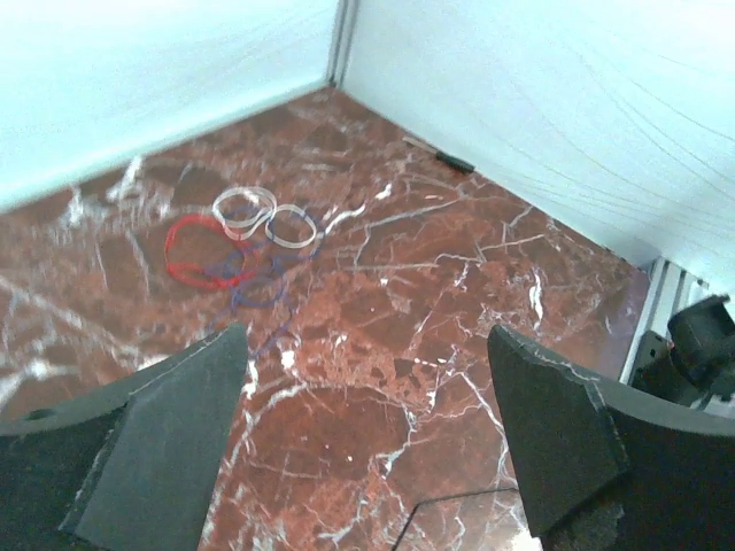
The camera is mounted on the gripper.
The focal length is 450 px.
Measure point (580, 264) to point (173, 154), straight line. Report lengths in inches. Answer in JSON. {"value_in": 25.3}
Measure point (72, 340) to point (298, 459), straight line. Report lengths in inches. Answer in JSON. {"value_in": 9.9}
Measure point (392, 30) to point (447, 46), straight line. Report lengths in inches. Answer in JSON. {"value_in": 4.6}
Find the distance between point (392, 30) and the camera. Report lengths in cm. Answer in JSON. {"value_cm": 83.7}
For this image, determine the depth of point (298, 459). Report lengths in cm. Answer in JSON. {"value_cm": 41.5}
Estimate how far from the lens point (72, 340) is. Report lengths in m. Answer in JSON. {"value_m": 0.438}
